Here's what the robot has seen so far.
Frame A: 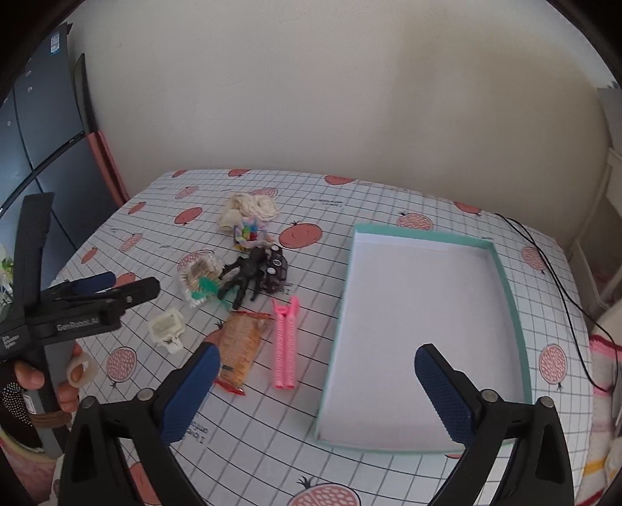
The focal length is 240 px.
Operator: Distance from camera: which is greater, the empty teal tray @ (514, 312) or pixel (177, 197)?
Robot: pixel (177, 197)
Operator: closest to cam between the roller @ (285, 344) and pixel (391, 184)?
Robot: Should be the roller @ (285, 344).
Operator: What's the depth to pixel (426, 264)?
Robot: Its depth is about 32 centimetres.
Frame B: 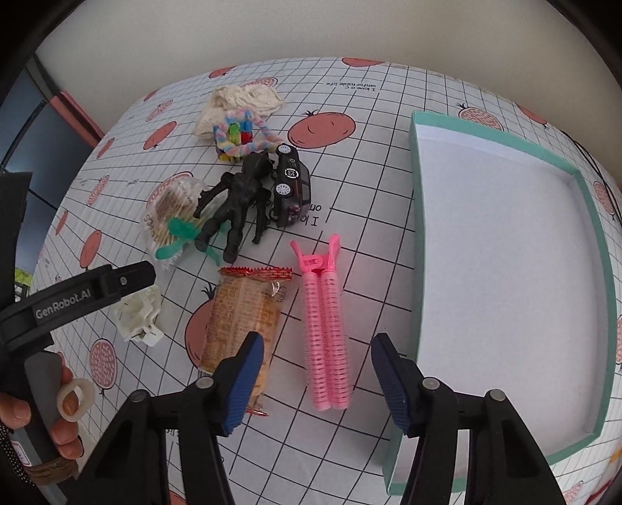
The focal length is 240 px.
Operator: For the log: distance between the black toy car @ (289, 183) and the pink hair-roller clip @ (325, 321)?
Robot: roughly 10 centimetres
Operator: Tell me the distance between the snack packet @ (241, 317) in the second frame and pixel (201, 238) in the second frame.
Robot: 6 centimetres
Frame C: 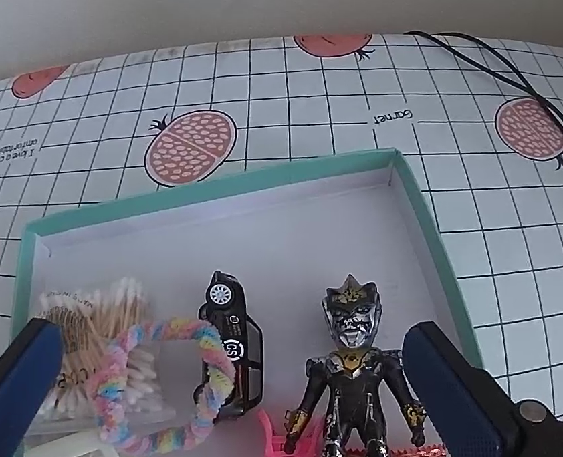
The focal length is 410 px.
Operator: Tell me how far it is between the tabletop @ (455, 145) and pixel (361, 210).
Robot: Around 9 centimetres, point to point.
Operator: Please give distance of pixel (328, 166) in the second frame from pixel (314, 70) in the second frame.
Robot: Approximately 22 centimetres.
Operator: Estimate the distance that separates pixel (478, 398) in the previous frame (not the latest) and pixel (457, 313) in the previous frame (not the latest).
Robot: Estimated: 8 centimetres.
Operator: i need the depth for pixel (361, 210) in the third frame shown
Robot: About 24 centimetres.
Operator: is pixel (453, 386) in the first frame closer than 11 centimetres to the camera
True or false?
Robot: True.
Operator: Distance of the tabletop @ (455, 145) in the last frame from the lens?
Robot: I'd estimate 26 centimetres.
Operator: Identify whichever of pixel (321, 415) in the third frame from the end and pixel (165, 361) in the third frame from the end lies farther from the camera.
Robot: I think pixel (165, 361) in the third frame from the end.
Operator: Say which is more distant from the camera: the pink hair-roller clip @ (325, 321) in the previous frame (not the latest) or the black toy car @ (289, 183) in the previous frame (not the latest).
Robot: The black toy car is the more distant one.
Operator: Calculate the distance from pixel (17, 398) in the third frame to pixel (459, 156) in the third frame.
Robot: Just about 27 centimetres.
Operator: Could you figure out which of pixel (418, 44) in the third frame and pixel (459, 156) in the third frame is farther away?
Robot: I'd go with pixel (418, 44) in the third frame.
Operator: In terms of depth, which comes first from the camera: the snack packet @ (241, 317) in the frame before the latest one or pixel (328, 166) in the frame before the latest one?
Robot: The snack packet @ (241, 317) in the frame before the latest one is the nearer one.
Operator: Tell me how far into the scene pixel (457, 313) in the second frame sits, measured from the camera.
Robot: 14 centimetres, roughly.
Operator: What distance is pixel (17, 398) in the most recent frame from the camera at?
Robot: Somewhere near 7 centimetres.
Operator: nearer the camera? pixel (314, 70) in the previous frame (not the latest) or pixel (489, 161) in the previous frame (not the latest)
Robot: Pixel (489, 161) in the previous frame (not the latest) is closer.
